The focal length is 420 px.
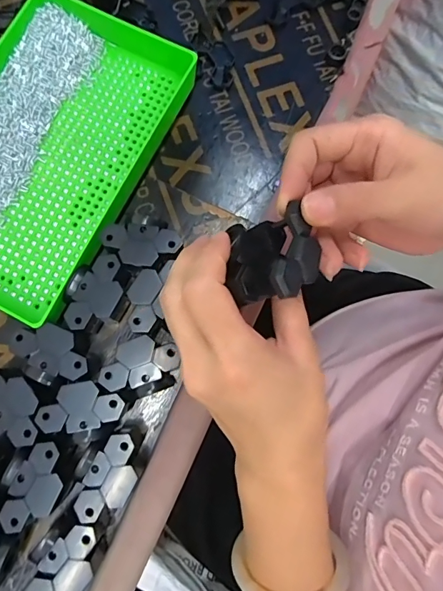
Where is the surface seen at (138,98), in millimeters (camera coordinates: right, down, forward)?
(-72, -167, 341)

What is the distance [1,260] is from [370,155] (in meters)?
0.269

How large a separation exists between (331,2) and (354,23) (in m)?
0.031

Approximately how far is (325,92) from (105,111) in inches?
7.55

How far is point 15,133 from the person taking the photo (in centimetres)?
31.7

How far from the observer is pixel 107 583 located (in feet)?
0.927

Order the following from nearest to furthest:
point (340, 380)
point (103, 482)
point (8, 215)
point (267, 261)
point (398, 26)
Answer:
point (267, 261)
point (103, 482)
point (8, 215)
point (340, 380)
point (398, 26)

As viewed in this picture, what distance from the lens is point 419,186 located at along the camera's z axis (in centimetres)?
22.7

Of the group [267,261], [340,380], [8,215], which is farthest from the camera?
[340,380]

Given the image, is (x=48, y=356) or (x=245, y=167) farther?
(x=245, y=167)

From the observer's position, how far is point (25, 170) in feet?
1.043

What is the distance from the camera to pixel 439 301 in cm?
42.3

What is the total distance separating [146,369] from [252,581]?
0.140 metres

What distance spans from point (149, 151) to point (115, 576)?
0.316 m

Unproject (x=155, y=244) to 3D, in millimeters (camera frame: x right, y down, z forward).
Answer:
(-49, -38, 294)

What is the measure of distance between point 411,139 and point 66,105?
0.865 feet

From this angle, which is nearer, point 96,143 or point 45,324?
point 45,324

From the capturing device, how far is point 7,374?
0.275m

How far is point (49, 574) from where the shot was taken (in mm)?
255

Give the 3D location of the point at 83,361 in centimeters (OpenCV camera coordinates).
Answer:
(-9.6, 4.4, 27.7)

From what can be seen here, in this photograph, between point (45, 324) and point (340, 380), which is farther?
point (340, 380)

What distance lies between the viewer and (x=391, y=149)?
0.230m

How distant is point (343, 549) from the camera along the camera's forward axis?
10.94 inches
